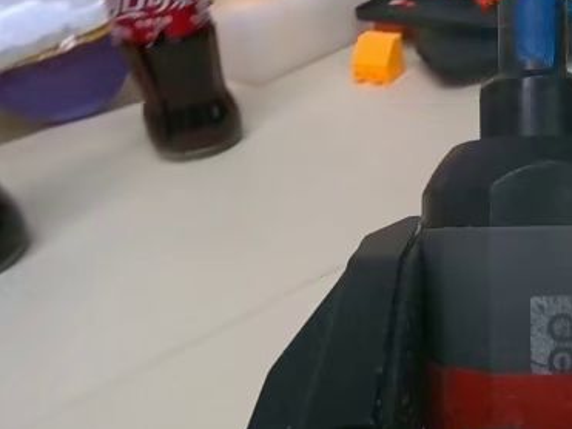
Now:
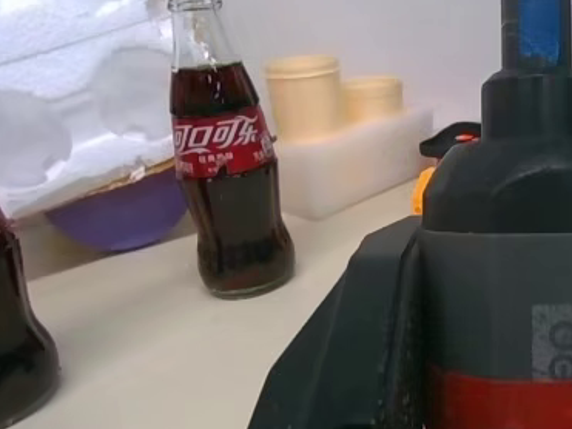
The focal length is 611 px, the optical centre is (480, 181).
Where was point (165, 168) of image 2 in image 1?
[98, 37]
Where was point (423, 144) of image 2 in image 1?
[358, 8]
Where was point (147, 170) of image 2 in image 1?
[77, 39]
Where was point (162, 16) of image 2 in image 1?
out of view
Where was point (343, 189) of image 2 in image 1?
[281, 54]
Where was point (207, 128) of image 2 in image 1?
out of view
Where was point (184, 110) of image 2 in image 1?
out of view
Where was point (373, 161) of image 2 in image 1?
[310, 25]
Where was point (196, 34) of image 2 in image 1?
out of view
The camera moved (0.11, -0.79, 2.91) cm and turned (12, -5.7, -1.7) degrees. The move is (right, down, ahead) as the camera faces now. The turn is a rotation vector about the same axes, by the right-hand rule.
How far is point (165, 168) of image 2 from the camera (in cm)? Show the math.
Same point in image 1: (98, 37)
Lens distortion: too large to triangulate
Depth ~ 43.9 cm
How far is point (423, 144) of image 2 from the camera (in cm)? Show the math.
Same point in image 1: (358, 8)
Lens distortion: small
Without the rotation = (358, 8) rotated by (-12, 5.7, 1.7) degrees = (427, 139)
Shift in y = 139 - 144 = -5 px, too small to triangulate
Depth ~ 54.9 cm
